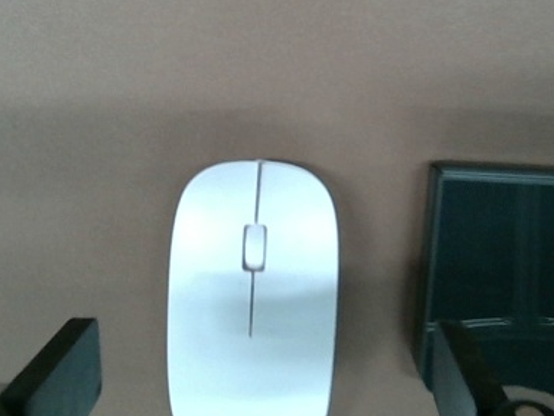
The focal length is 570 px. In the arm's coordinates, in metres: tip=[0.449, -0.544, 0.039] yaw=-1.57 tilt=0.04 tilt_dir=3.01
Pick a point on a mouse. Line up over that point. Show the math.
Mouse: at (254, 235)
Where the gripper would land: (272, 317)
Gap right in the image: about -0.005 m
Gap up in the image: about 0.028 m
Image right, in the arm's axes = (cos(yaw), sin(yaw)) = (cos(-1.57), sin(-1.57)) = (0.001, -1.000)
Image up, in the arm's axes = (-sin(yaw), cos(yaw)) = (1.000, 0.001)
Move = gap right * image right + gap up * image up = -0.005 * (0.001, -1.000) + 0.028 * (1.000, 0.001) = (0.028, 0.005) m
Goal = tip + move = (0.449, -0.544) + (0.028, 0.005) = (0.477, -0.539) m
Distance to move = sqrt(0.028^2 + 0.005^2) = 0.028 m
Lined up to begin with (within 0.02 m)? 0.028 >= 0.02, so no
